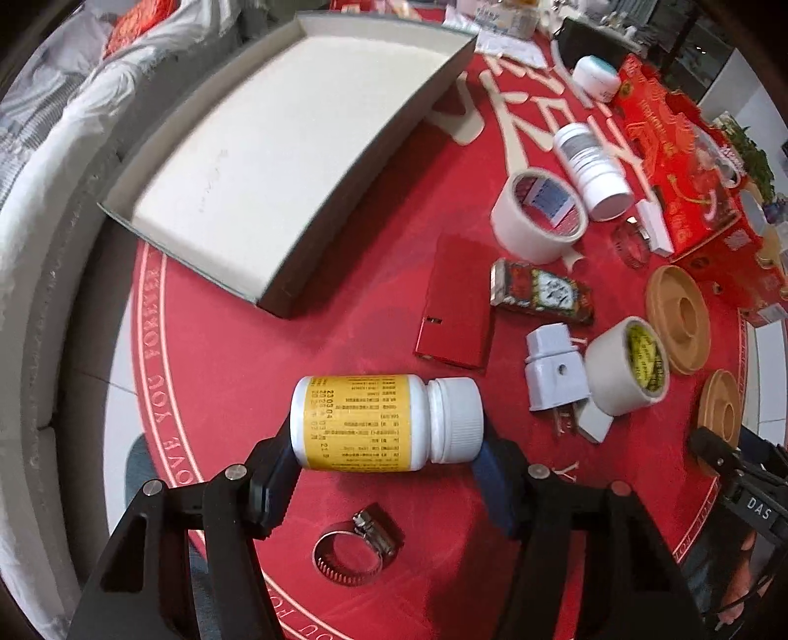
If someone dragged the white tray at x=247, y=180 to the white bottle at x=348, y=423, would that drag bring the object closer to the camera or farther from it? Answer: closer
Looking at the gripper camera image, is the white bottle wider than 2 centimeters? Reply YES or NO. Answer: YES.
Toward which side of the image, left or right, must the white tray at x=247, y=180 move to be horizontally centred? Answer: right
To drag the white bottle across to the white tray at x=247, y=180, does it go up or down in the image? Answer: up
